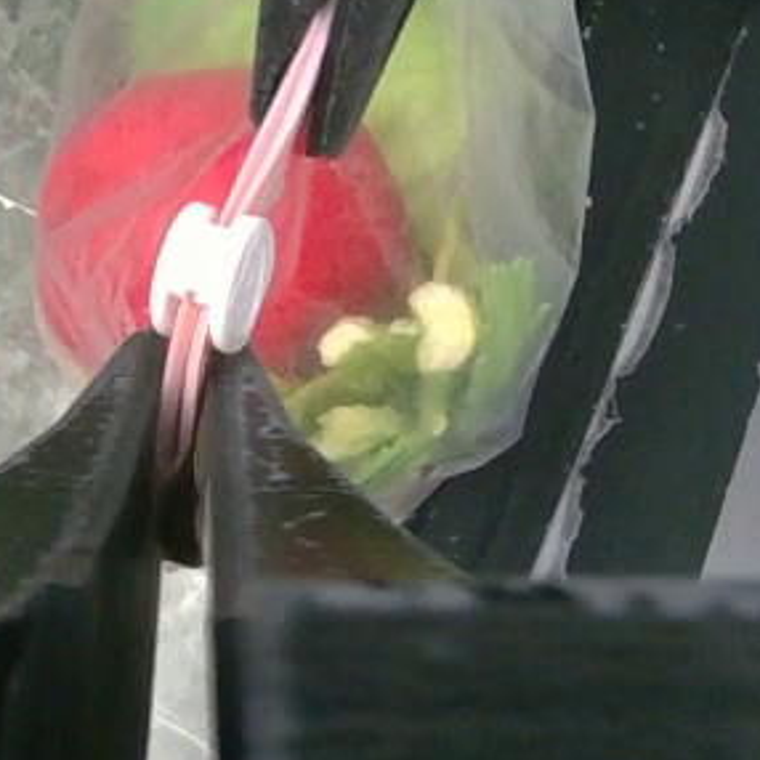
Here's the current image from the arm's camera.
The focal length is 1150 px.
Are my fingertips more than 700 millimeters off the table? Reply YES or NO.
NO
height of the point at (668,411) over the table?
It's 0 millimeters up.
